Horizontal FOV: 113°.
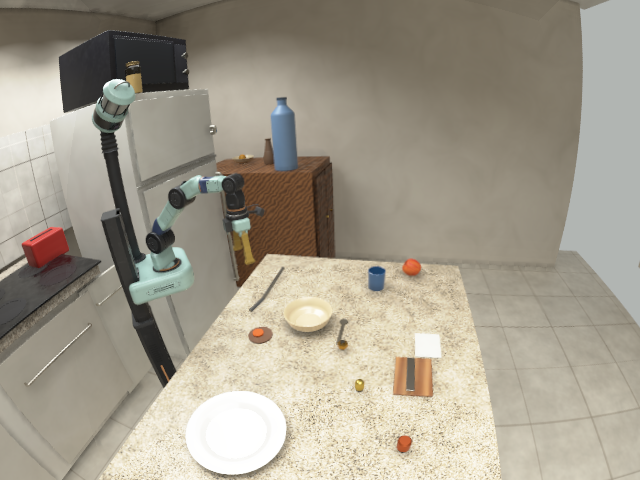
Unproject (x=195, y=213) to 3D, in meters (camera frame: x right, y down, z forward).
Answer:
(-0.828, -0.176, 2.044)

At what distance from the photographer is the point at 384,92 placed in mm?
2573

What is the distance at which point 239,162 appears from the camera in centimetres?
274.0

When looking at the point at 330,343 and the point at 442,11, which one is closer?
the point at 330,343

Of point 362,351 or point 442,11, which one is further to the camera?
point 442,11

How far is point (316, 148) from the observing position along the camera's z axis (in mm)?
2926

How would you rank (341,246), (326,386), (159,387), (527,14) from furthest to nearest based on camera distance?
1. (341,246)
2. (527,14)
3. (159,387)
4. (326,386)

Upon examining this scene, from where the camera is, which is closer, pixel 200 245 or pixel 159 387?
pixel 159 387

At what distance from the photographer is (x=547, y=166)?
2454 mm

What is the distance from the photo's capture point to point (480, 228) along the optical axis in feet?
9.416

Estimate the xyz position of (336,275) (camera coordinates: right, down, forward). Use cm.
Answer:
(7.7, 16.5, 150.0)

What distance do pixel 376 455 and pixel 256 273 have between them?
104.8 centimetres

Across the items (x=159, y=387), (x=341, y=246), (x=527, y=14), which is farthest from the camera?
(x=341, y=246)

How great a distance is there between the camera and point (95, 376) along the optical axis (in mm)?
1379

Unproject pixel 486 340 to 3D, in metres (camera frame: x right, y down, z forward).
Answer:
(1.192, 0.720, 2.037)

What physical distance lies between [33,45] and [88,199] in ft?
4.601

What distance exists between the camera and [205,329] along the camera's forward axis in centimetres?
220.5

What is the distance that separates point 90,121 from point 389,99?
2290mm

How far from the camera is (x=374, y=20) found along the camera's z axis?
231.2 centimetres

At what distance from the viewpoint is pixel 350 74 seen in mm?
2569

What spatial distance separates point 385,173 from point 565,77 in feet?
6.540

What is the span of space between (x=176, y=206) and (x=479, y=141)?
2572 mm

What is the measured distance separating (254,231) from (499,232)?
2.297 metres
